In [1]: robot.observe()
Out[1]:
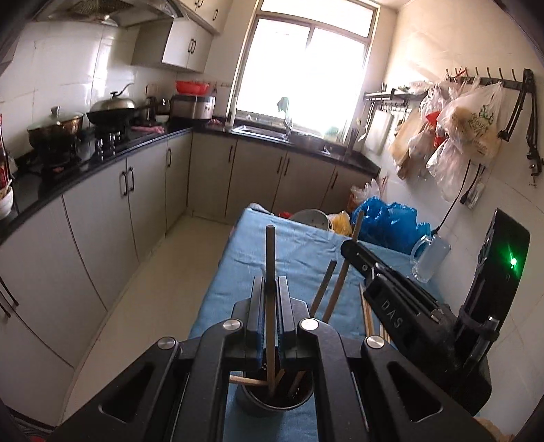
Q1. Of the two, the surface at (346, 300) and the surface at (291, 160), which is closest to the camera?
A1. The surface at (346, 300)

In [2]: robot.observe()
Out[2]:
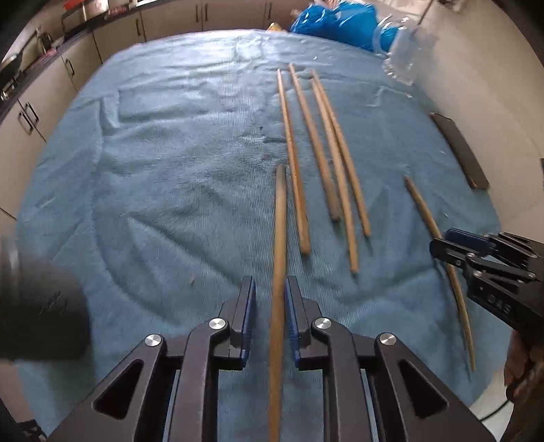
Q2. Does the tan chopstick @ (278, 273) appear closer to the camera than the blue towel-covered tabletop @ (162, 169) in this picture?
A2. Yes

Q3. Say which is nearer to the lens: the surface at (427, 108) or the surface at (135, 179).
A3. The surface at (135, 179)

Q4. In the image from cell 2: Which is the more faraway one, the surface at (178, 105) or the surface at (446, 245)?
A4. The surface at (178, 105)

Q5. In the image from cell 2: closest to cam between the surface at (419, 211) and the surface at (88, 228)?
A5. The surface at (88, 228)

